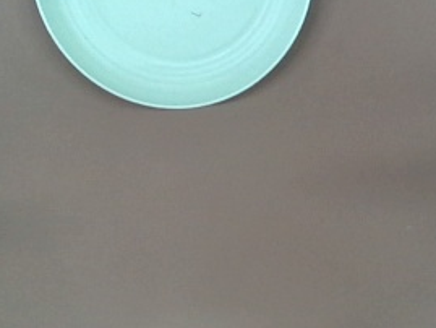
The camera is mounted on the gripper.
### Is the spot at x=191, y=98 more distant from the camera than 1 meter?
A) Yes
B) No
B)

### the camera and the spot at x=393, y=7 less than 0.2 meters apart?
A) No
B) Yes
A)

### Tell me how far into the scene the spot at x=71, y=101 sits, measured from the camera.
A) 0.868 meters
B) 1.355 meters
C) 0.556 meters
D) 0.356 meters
C)

